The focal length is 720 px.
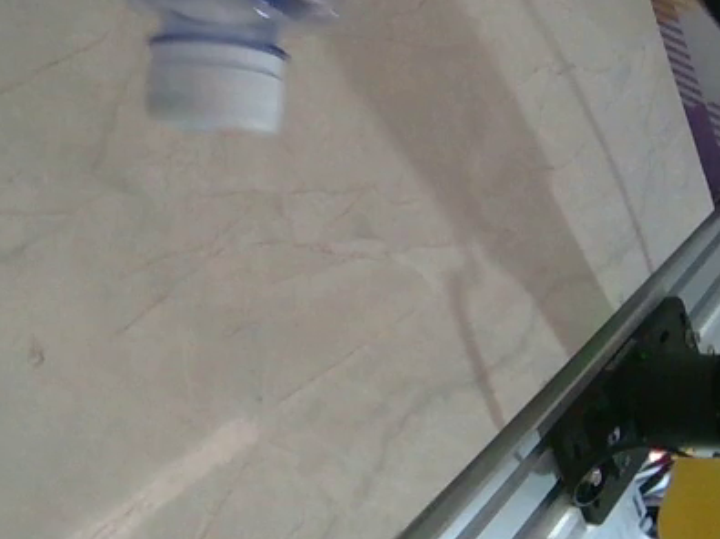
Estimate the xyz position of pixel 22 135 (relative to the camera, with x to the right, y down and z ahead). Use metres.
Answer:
(-0.124, -0.049, 0.251)

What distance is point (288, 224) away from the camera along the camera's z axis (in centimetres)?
33.3

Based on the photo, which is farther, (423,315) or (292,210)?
(423,315)

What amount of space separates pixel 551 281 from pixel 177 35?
36.8 cm

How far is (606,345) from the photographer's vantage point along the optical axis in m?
0.512

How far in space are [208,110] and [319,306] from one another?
7.65 inches

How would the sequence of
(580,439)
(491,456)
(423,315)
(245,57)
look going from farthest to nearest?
(580,439), (491,456), (423,315), (245,57)

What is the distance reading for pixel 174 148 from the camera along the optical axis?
11.60 inches

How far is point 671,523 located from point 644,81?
0.571m

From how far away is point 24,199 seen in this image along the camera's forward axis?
0.250 meters

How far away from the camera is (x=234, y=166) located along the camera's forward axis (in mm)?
315

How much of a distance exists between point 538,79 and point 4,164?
1.187ft

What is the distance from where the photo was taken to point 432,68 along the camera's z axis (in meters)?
0.417

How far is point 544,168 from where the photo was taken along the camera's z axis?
19.12 inches

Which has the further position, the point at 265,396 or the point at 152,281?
the point at 265,396

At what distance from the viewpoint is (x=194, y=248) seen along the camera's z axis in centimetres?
29.7

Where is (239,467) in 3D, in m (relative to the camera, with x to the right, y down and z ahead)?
(-0.051, 0.083, 0.304)

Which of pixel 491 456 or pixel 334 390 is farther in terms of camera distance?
pixel 491 456

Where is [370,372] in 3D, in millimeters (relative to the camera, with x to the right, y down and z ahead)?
(5, 51, 361)

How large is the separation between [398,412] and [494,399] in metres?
0.080

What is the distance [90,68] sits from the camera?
0.271 meters

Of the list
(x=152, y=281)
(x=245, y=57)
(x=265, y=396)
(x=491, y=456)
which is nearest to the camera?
(x=245, y=57)

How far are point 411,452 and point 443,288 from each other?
9.0 centimetres
